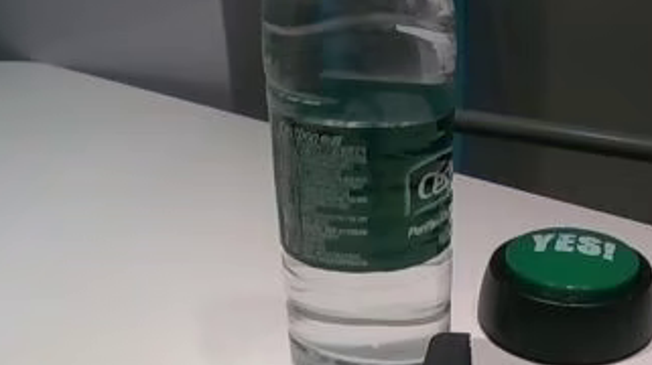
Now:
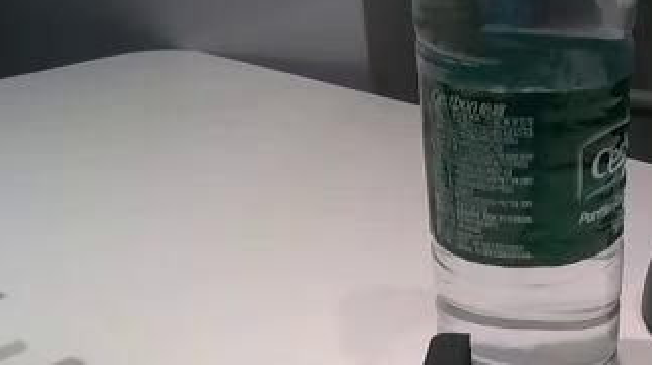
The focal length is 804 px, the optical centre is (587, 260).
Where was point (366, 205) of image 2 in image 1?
[225, 220]
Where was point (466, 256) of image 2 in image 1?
[311, 263]
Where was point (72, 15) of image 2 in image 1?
out of view
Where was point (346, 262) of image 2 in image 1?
[204, 273]
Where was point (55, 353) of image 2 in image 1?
out of view
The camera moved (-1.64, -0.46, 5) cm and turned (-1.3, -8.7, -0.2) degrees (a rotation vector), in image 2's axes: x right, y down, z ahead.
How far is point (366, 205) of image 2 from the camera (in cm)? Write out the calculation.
Same point in image 1: (225, 220)
Lens distortion: small
Corrected for the turn = (225, 220) rotated by (1.3, 8.7, 0.2) degrees = (363, 203)
Shift in x = 363 − 366 = -3 px, too small to triangulate
Depth by eye ≈ 44.7 cm
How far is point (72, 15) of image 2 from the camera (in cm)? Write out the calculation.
Same point in image 1: out of view, so can't triangulate
Depth by eye ≈ 79.4 cm
